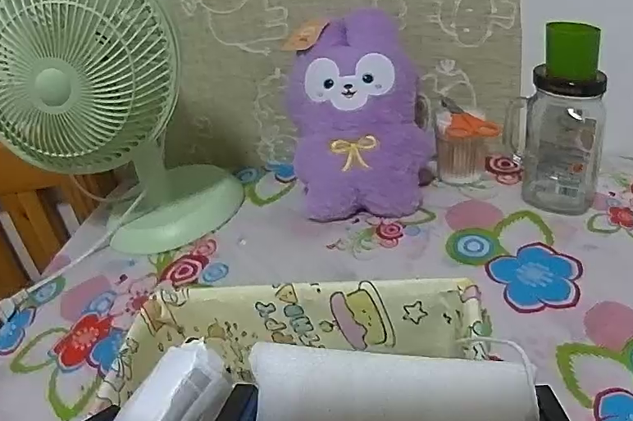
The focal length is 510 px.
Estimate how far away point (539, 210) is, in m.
0.498
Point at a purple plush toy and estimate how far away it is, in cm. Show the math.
Pixel: (352, 88)
Endpoints: (296, 122), (414, 109)
Apparent size = √((414 - 296)² + (122 - 109)²) = 119 px
Physical size ≈ 12.0 cm
Depth = focal length × physical size / apparent size = 510 × 12.0 / 119 = 51.4 cm
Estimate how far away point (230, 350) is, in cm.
30.2
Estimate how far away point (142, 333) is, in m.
0.264
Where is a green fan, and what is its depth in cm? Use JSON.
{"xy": [75, 44], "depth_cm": 31.8}
